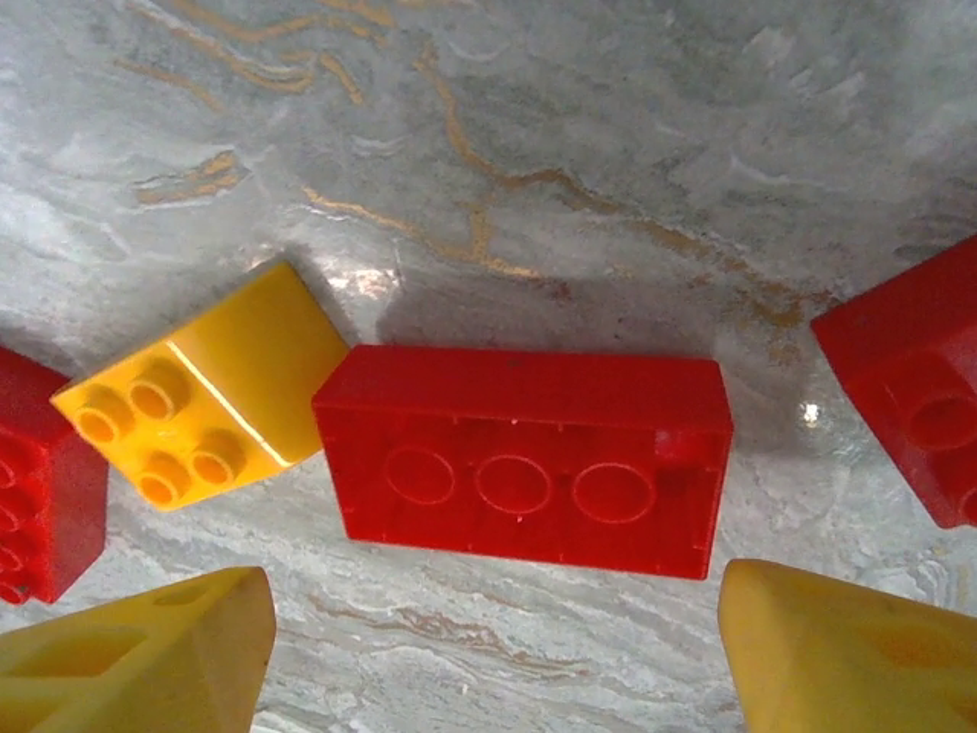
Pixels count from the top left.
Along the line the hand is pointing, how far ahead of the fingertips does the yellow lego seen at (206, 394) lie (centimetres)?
Approx. 2.3 cm
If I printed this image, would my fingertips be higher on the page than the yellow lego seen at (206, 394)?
Nope
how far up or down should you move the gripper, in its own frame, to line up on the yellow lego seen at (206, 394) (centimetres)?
Up by 2.3 cm
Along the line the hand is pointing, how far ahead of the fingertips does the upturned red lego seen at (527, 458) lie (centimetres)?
Approx. 1.0 cm
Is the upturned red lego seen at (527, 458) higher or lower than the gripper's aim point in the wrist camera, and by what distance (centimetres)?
Up by 1.9 cm
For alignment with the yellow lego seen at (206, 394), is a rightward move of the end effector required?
Nope
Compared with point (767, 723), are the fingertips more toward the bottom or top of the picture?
Top
